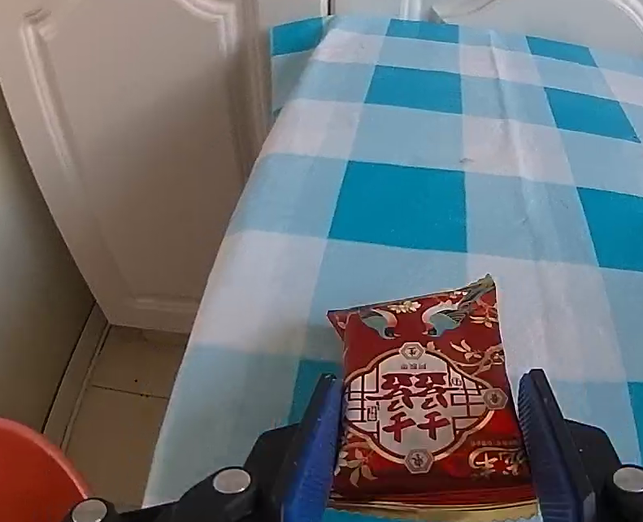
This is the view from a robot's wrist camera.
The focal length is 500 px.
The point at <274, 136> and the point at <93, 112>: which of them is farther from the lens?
The point at <93, 112>

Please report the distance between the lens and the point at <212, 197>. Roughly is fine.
Around 556mm

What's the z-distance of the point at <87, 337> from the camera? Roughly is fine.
Around 841mm

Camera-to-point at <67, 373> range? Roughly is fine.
Around 782mm

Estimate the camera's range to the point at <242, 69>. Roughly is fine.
Around 435mm

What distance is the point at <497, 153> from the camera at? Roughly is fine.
Around 240mm

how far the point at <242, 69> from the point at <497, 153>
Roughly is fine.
Around 283mm

